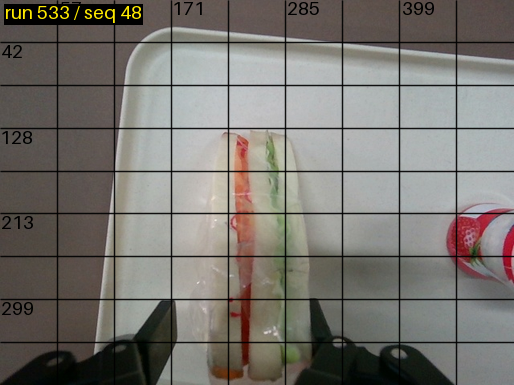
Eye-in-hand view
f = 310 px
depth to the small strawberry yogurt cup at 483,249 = 17.1 centimeters
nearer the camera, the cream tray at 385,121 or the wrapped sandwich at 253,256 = the wrapped sandwich
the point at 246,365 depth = 11.3 centimeters
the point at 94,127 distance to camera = 22.7 centimeters
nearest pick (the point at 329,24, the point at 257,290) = the point at 257,290
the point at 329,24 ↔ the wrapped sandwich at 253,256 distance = 17.4 centimeters
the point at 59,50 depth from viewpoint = 22.7 centimeters
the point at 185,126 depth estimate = 21.9 centimeters
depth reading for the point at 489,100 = 20.7 centimeters
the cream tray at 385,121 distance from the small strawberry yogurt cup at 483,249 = 9.7 centimeters
